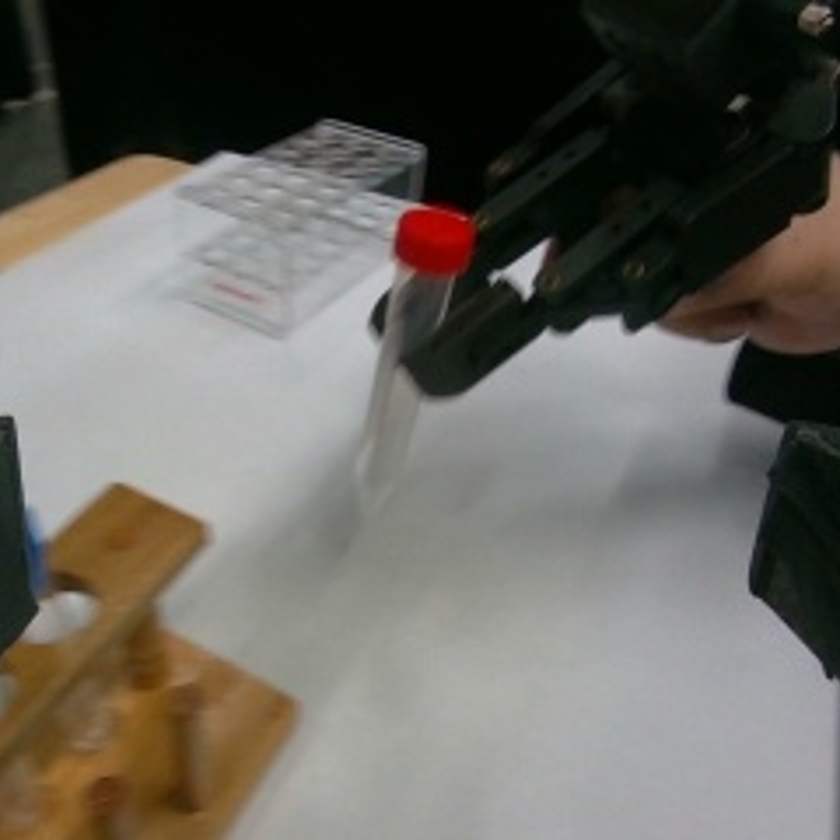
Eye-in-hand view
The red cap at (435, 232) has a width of 2.0cm.
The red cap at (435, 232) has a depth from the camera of 20.1cm.
